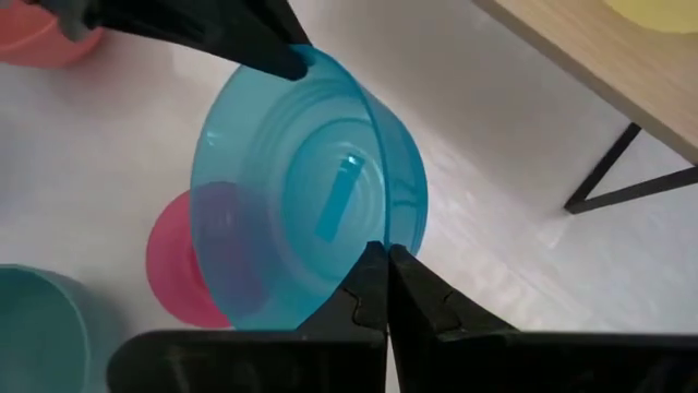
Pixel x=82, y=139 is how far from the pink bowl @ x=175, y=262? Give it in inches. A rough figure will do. 8 in.
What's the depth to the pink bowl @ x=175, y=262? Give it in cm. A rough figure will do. 31 cm.
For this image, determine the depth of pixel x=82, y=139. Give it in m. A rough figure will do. 0.38 m.
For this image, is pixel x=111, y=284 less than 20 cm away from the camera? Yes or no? No.
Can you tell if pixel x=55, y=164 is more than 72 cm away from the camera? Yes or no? No.
